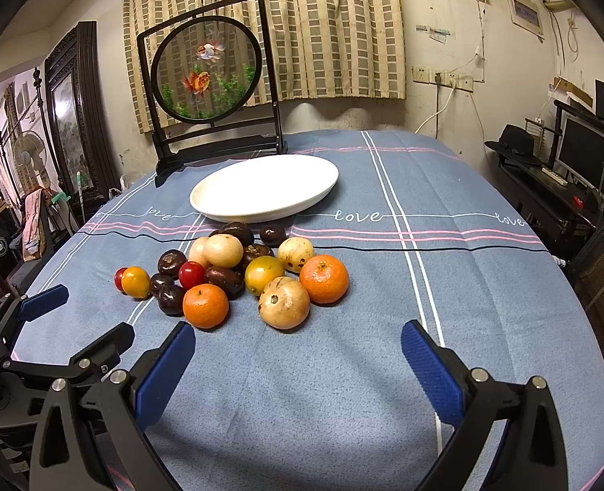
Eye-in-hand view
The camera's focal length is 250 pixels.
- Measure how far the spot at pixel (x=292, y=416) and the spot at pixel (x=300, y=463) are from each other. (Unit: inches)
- 1.4 inches.
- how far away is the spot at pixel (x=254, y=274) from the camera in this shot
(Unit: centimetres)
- 22.7 centimetres.
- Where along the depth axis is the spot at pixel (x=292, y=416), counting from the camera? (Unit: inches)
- 5.5 inches.
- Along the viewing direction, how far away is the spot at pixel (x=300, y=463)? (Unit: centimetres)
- 11.3 centimetres.
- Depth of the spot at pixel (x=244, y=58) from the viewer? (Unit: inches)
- 17.7 inches.
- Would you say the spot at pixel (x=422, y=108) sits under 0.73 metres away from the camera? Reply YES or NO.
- NO.
